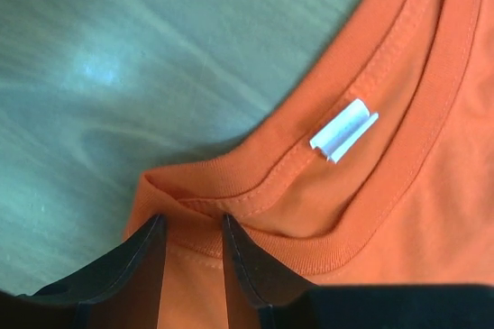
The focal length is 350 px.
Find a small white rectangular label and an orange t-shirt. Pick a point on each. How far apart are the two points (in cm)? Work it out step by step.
Small white rectangular label: pixel (336, 138), depth ~ 15.7 cm
Orange t-shirt: pixel (400, 213), depth ~ 17.6 cm
Gap in the image plane ~ 5.3 cm
Depth gap = 17.6 - 15.7 = 1.9 cm
Distance = sqrt(gap in the image plane**2 + depth gap**2) = sqrt(5.3**2 + 1.9**2) = 5.6 cm
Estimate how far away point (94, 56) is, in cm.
13.8
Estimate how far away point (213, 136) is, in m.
0.15
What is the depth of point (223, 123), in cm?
15.2
